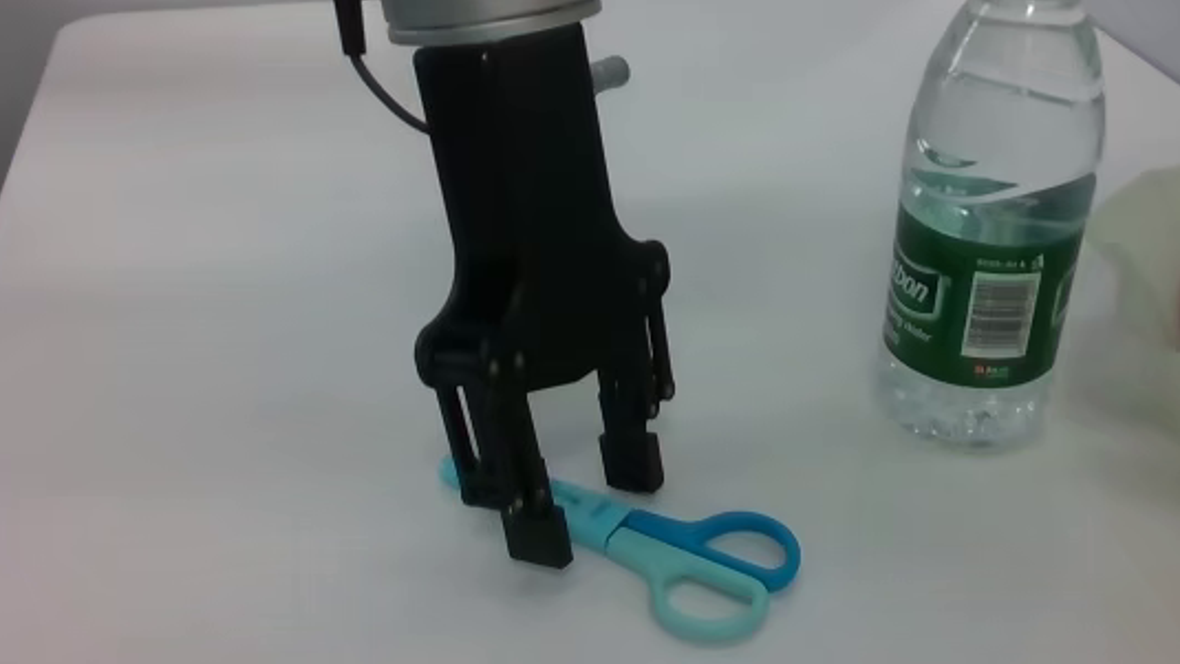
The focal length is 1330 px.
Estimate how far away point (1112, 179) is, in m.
0.63
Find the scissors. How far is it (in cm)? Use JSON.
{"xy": [669, 552], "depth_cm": 39.7}
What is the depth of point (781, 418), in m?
0.47
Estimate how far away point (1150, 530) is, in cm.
42.2
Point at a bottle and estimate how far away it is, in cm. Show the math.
Position in the image: (1002, 159)
Edge pixels: (908, 143), (1095, 183)
Size in pixels = √((1095 − 908)² + (183 − 143)²) = 191 px
Actual size ≈ 5.7 cm
Depth = focal length × actual size ÷ size in pixels = 1330 × 5.7 ÷ 191 = 39.7 cm
